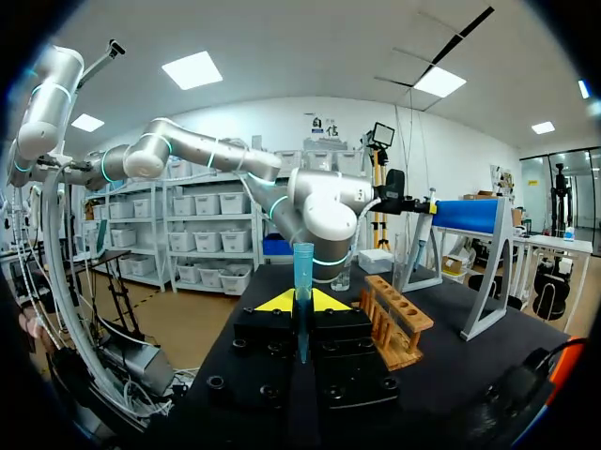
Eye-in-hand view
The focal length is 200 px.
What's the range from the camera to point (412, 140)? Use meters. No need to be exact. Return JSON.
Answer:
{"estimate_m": 2.6}
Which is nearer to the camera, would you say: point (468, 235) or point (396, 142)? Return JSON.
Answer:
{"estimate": "point (468, 235)"}
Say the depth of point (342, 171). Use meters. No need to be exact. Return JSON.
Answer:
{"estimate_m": 2.0}
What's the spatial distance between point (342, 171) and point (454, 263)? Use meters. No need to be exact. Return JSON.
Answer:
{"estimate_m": 1.7}
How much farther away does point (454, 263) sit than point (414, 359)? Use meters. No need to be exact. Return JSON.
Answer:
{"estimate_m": 1.5}
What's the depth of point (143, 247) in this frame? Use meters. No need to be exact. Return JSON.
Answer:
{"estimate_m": 2.2}
